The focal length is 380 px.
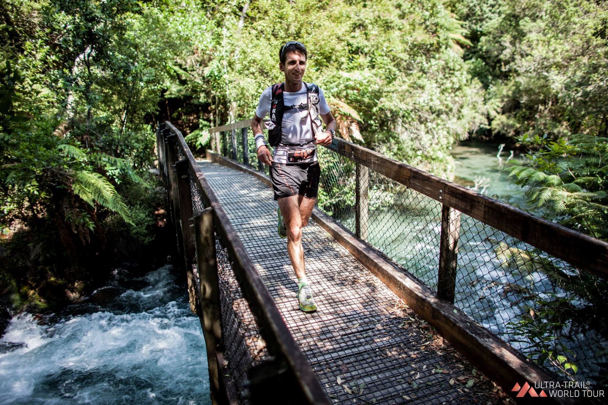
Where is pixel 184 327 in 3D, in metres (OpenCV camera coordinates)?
(-1.94, 2.04, 6.26)

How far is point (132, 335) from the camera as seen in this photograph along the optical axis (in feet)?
19.9

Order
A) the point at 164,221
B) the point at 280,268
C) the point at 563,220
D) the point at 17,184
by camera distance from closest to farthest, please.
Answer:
the point at 280,268, the point at 563,220, the point at 17,184, the point at 164,221

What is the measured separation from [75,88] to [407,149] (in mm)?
8424

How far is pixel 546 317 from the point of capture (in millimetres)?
3322

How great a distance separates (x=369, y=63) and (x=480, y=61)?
45.2 ft

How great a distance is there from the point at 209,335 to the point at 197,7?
14.2 meters

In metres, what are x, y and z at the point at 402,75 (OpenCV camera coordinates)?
(2.96, -3.83, 11.58)

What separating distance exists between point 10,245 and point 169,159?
12.4ft

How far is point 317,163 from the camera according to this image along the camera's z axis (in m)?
3.18

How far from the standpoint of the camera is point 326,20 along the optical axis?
11.6 meters

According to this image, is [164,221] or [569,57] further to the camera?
[569,57]

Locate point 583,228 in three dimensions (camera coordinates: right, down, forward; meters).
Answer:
(3.23, 0.30, 4.45)

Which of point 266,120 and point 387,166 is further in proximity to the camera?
point 266,120

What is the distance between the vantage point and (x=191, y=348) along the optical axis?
18.5 feet

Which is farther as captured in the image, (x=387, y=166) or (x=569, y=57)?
(x=569, y=57)

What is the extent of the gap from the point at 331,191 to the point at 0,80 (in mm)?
5214

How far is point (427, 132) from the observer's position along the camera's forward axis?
39.1 feet

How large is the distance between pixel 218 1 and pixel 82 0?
779cm

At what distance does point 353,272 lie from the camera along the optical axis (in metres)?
3.73

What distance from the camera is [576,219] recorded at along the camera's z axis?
4.36 meters

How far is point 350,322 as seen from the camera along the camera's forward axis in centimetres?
300

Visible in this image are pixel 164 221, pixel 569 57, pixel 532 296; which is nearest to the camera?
pixel 532 296
